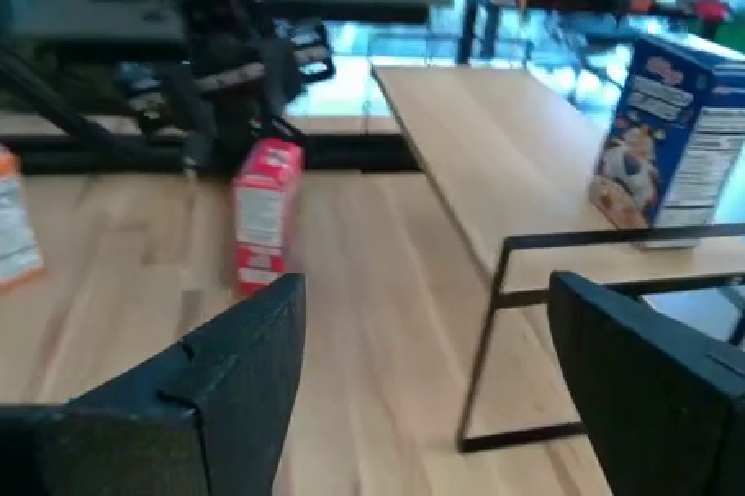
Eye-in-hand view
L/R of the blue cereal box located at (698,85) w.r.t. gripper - right
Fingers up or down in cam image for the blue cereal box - up
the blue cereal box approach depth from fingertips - 20.2 cm
